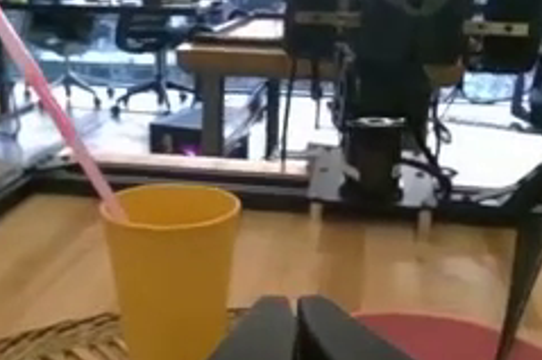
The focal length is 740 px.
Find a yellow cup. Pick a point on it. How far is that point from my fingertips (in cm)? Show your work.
Where the fingertips would meet: pixel (298, 334), depth ≈ 11.0 cm
Yellow cup: pixel (171, 247), depth ≈ 39.0 cm
Ahead = object depth - fingertip depth = 39.0 - 11.0 = 28.0 cm
Right of the fingertips ≈ -4.2 cm
Down from the fingertips ≈ 0.3 cm
Distance = √(ahead² + right² + down²) = √(28.0² + (-4.2)² + 0.3²) = 28.3 cm
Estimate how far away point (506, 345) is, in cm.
35.2
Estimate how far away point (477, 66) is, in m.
0.560
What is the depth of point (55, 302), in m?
0.552
